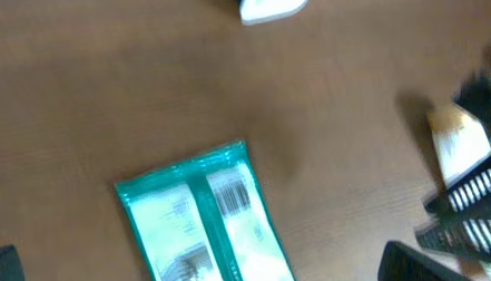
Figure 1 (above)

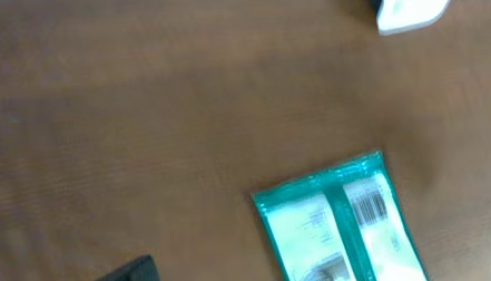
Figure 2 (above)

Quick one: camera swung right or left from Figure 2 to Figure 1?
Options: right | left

right

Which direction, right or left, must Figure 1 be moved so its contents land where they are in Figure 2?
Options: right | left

right

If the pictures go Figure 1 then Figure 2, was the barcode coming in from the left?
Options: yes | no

yes

